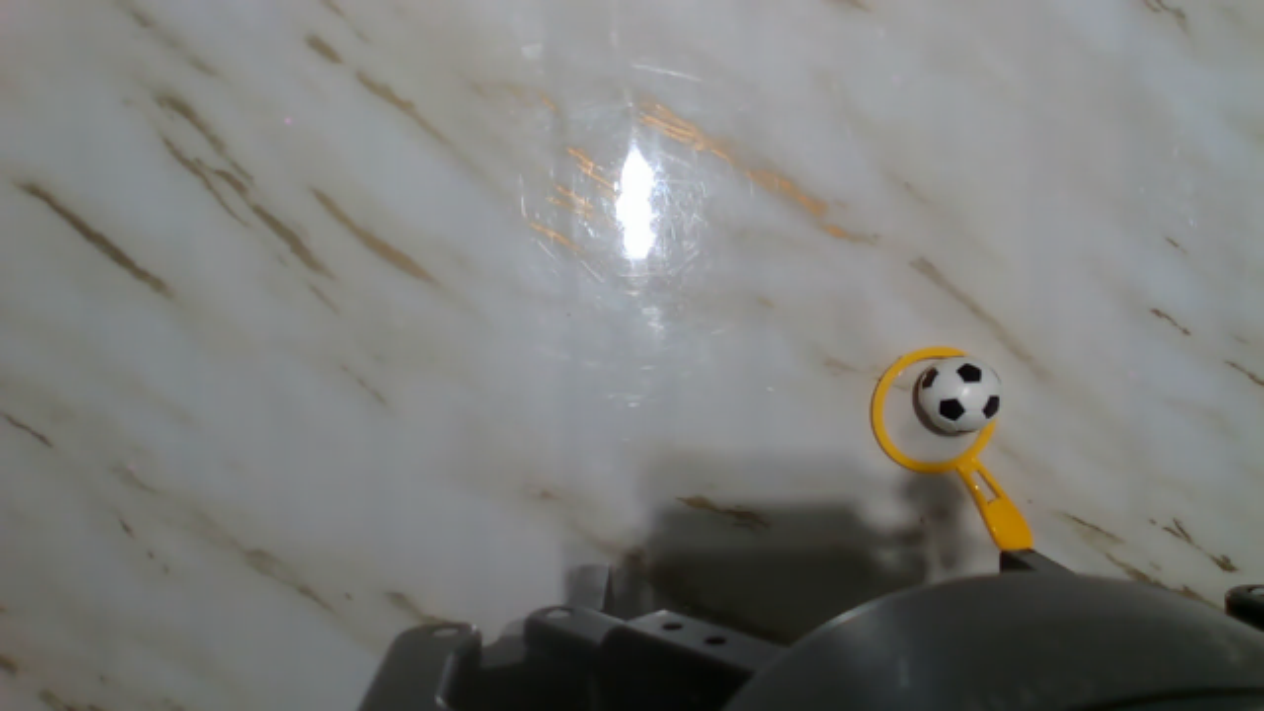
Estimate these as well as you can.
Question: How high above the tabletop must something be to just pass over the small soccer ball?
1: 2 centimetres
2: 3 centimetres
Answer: 2

